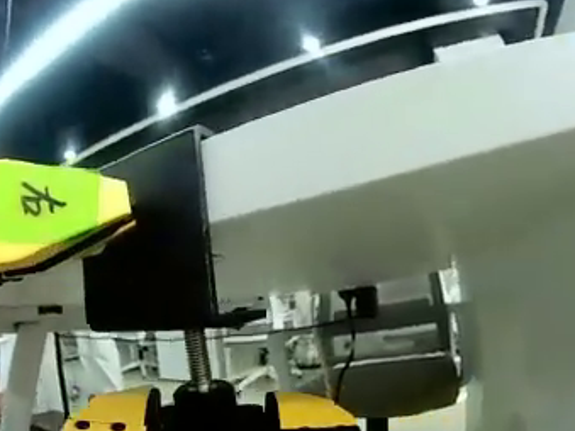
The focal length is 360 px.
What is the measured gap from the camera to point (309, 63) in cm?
333.5

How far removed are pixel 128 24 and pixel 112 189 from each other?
10.386 feet

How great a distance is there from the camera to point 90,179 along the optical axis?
8.0 centimetres

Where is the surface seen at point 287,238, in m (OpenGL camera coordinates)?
(0.000, -0.007, -0.115)

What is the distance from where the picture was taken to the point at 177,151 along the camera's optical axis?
93 millimetres

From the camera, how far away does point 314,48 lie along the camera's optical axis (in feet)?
10.120

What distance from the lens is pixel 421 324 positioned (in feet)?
3.815

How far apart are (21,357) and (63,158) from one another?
14.587 feet

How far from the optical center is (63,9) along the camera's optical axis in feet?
6.893

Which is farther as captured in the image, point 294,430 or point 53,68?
point 53,68

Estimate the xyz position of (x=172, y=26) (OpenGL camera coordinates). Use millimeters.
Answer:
(-925, 1647, -2670)

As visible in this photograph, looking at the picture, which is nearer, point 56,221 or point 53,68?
point 56,221

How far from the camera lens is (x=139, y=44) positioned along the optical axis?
2769mm

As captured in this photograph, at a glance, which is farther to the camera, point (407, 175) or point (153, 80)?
point (153, 80)

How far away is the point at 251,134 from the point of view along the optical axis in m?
0.090

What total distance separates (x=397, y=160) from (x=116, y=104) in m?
4.008

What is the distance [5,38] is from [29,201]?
873mm

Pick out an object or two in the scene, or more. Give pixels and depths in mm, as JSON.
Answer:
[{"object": "white desk", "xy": [470, 139], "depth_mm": 70}, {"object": "round black knob", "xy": [202, 423], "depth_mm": 92}]
